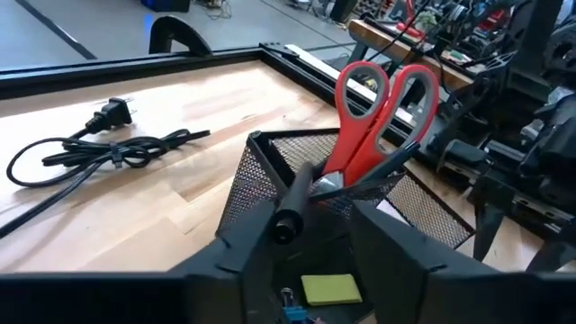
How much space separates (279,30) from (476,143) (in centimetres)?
345.3

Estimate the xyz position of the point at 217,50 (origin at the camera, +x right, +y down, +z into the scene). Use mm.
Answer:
(-113, -177, 451)

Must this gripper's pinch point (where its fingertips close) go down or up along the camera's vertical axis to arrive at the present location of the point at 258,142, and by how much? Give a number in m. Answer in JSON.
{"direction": "up", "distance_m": 0.032}

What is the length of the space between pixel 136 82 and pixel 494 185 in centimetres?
39.2

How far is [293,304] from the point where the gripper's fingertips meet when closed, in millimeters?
119

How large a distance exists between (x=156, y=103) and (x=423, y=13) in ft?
6.224

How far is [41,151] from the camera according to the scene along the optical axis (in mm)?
225

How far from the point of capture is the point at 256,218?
0.088 meters

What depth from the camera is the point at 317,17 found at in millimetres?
4486

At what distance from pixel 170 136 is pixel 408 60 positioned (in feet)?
4.264

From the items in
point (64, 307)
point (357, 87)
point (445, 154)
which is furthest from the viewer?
point (357, 87)

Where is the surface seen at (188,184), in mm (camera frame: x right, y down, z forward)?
(-89, 17, 256)

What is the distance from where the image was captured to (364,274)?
0.298ft

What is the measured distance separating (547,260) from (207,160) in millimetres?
334

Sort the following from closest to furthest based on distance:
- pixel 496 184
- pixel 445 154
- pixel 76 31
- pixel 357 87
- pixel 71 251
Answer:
1. pixel 71 251
2. pixel 496 184
3. pixel 445 154
4. pixel 357 87
5. pixel 76 31

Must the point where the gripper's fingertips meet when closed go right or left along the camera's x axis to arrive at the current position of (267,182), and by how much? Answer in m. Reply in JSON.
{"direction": "left", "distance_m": 0.022}

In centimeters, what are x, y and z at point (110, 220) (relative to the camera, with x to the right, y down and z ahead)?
(-12.8, 3.9, 20.6)

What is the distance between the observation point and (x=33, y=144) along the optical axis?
204 mm

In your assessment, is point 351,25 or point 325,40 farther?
point 325,40

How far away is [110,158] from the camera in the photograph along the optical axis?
0.748 ft

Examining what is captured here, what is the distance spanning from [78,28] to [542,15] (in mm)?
2814

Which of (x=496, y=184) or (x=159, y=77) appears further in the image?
(x=159, y=77)

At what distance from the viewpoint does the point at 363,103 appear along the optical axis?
511mm

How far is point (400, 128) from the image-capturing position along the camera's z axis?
0.487 meters

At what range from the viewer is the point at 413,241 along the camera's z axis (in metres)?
0.072

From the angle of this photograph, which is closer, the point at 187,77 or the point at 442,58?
the point at 187,77

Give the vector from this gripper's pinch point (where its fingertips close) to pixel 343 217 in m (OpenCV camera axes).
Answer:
(0.025, 0.016, 0.084)
